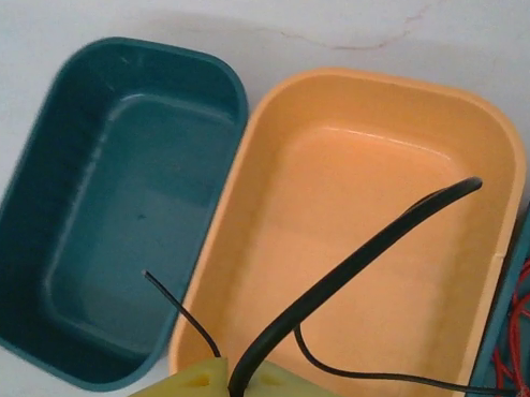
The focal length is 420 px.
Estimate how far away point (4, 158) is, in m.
0.408
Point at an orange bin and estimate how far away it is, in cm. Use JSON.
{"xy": [343, 147], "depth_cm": 31.9}
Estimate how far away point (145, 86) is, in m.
0.360
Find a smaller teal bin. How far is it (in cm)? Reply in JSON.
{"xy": [117, 185], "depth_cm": 36.6}
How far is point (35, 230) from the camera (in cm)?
34.7
